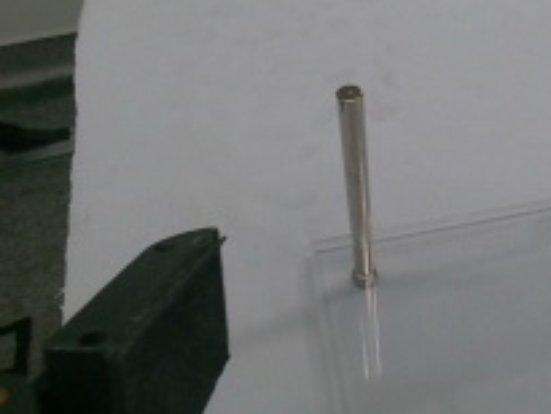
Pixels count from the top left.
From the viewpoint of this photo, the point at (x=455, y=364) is 15.6 centimeters away.
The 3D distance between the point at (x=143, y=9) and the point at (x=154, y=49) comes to 4.0 centimeters.
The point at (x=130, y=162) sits 23.9 centimeters from the camera.
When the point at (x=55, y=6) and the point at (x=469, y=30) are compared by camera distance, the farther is the point at (x=55, y=6).
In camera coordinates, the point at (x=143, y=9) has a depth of 32.2 centimeters.
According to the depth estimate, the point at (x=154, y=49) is 29.4 centimeters from the camera.
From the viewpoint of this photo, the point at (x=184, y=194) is 22.2 centimeters away.
